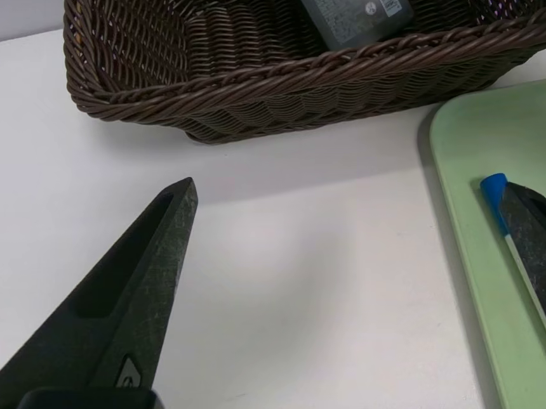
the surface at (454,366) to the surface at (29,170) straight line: 34.8 cm
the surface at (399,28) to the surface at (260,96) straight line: 12.4 cm
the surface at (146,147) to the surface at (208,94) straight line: 14.2 cm
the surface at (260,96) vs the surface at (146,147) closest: The surface at (260,96)
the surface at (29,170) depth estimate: 35.2 cm
